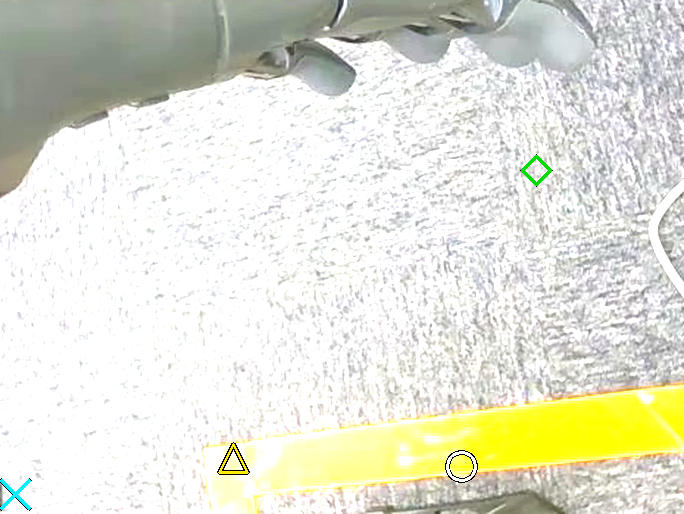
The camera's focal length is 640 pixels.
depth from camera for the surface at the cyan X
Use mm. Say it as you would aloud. nine hundred twenty millimetres
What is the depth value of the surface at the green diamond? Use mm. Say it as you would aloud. six hundred twenty-five millimetres
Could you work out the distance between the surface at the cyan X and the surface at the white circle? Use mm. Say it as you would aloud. six hundred twenty-three millimetres
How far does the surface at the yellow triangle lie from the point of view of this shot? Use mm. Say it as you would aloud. seven hundred sixty-nine millimetres
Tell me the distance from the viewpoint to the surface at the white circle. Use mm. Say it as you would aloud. six hundred forty-two millimetres
